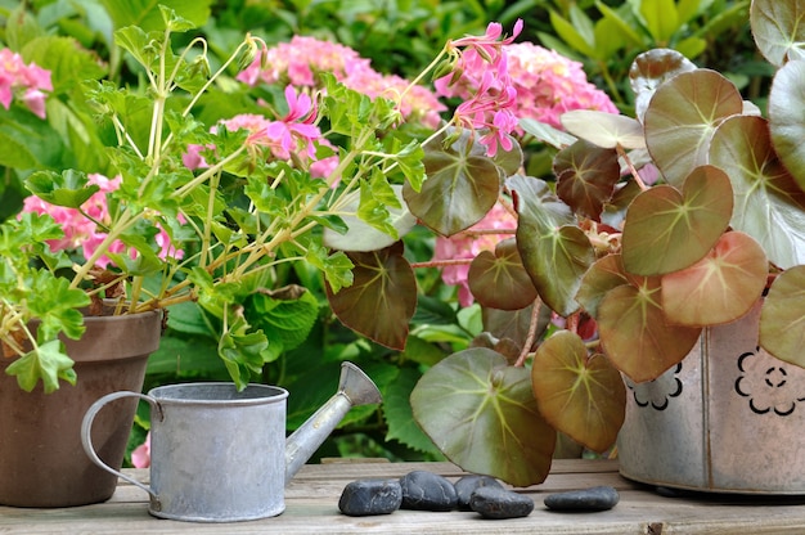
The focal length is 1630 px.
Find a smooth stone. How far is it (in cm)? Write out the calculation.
Pixel: (584, 499)
Endpoints: (545, 502), (620, 497)
Size in pixels = sqrt((620 - 545)^2 + (502 - 497)^2) = 75 px
Physical size: about 5.0 cm
Distance from the camera = focal length * physical size / size in pixels = 1630 * 5.0 / 75 = 108.7 cm
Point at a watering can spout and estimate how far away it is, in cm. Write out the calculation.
Pixel: (329, 417)
Endpoints: (286, 484), (365, 374)
Size in pixels = sqrt((365 - 286)^2 + (484 - 374)^2) = 135 px
Physical size: about 9.4 cm
Distance from the camera = focal length * physical size / size in pixels = 1630 * 9.4 / 135 = 113.5 cm
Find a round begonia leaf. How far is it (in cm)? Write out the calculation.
Pixel: (485, 417)
Endpoints: (431, 368), (547, 473)
Size in pixels = sqrt((547 - 431)^2 + (473 - 368)^2) = 156 px
Physical size: about 10.9 cm
Distance from the camera = focal length * physical size / size in pixels = 1630 * 10.9 / 156 = 113.9 cm
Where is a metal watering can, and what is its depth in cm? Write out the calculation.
Pixel: (228, 445)
Endpoints: (107, 471), (379, 399)
Size in pixels = sqrt((379 - 107)^2 + (471 - 399)^2) = 281 px
Physical size: about 18.1 cm
Distance from the camera = focal length * physical size / size in pixels = 1630 * 18.1 / 281 = 105.0 cm
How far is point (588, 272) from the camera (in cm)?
111.5
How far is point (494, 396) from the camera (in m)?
1.147
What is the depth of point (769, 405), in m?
1.110
